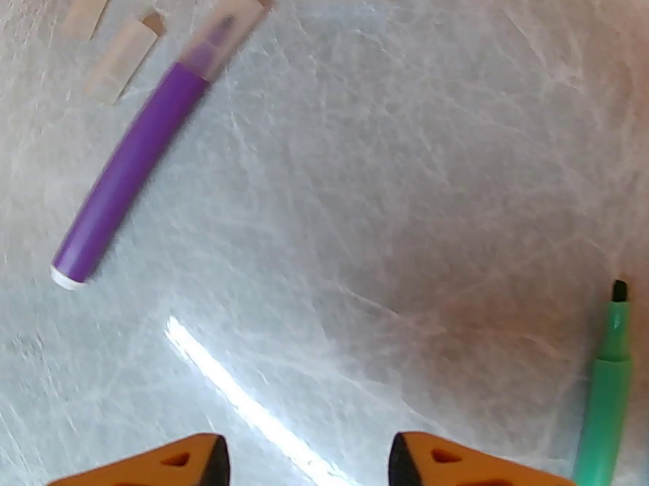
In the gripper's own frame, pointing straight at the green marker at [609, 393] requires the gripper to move down.
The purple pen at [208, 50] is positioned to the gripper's left.
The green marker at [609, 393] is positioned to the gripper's right.
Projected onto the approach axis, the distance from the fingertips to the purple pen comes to 13.7 centimeters.
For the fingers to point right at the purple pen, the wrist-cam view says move up.
